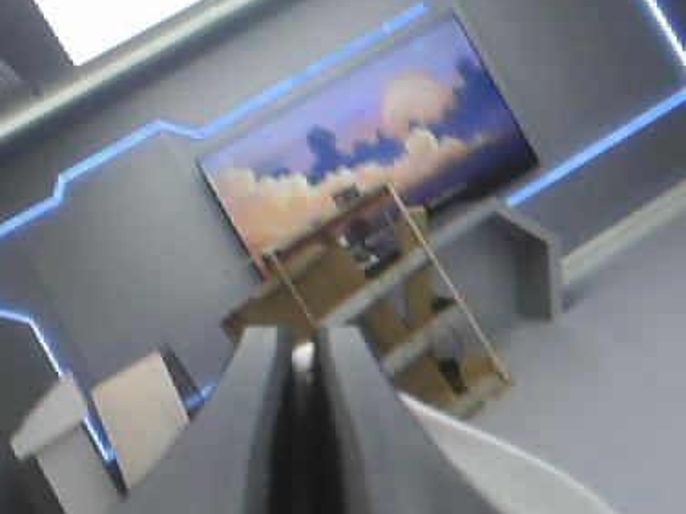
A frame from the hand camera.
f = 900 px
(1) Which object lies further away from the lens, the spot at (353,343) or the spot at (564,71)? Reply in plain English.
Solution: Of the two, the spot at (353,343) and the spot at (564,71), the farther is the spot at (564,71).
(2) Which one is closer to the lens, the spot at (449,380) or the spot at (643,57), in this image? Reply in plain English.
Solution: Of the spot at (449,380) and the spot at (643,57), nearest the camera position is the spot at (449,380).
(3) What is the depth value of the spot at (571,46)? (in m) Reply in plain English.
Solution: The camera is separated from the spot at (571,46) by 5.71 m.
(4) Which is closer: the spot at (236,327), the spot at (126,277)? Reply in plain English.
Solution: From the camera's viewpoint, the closer of the spot at (236,327) and the spot at (126,277) is the spot at (236,327).
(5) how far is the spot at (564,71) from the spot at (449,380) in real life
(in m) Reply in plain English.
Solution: The vector from the spot at (449,380) to the spot at (564,71) has a length of 2.39 m.
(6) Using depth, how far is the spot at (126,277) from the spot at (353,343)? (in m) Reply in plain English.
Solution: Going straight from the spot at (126,277) to the spot at (353,343) covers 5.22 m.
